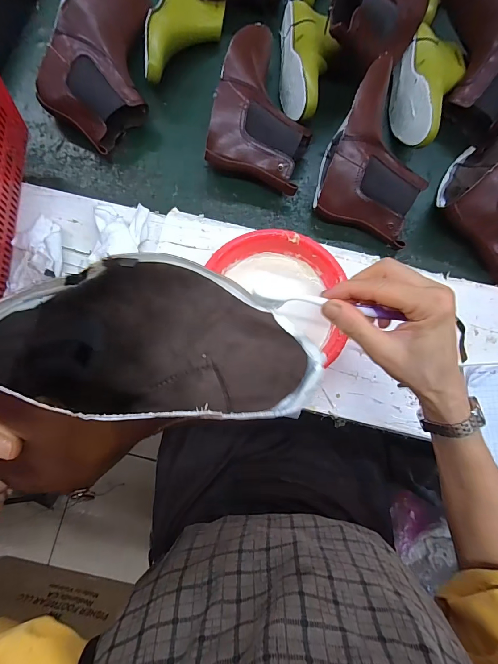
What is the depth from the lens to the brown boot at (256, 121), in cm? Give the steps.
Opposite edges: (264, 25), (223, 172)
Actual size across the view ≈ 24.1 cm
Size in the image = sqrt((264 - 223)^2 + (172 - 25)^2) = 153 px
Focal length ≈ 320 px
Depth = focal length * actual size / size in the image = 320 * 24.1 / 153 = 50.4 cm
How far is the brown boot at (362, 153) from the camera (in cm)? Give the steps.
Opposite edges: (391, 56), (328, 221)
Actual size across the view ≈ 27.4 cm
Size in the image = sqrt((391 - 328)^2 + (221 - 56)^2) = 177 px
Depth = focal length * actual size / size in the image = 320 * 27.4 / 177 = 49.5 cm
